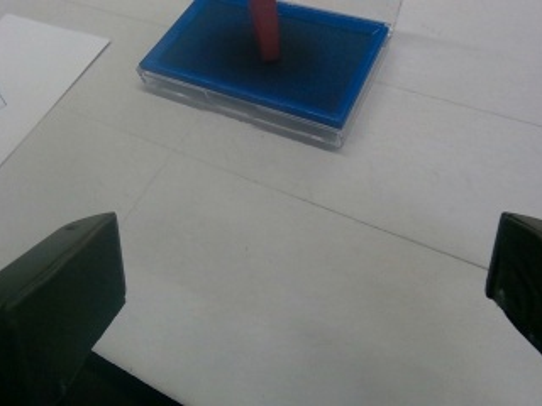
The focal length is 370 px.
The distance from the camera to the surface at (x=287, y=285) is 172 mm.
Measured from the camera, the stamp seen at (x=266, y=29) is 200 mm away.
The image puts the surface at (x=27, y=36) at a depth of 278 mm.
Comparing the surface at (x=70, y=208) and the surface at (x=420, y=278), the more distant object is the surface at (x=70, y=208).
